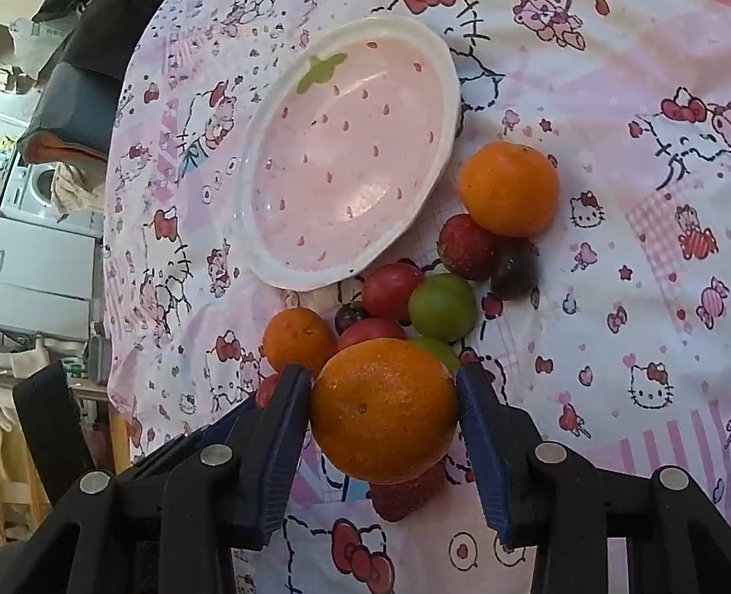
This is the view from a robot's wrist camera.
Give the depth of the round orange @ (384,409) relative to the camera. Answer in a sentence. The round orange @ (384,409) sits 4.1 inches from the camera.
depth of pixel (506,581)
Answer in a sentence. Pixel (506,581) is at a depth of 5.7 inches.
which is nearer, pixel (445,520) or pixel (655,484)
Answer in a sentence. Measured from the camera, the closer of pixel (445,520) and pixel (655,484) is pixel (655,484).
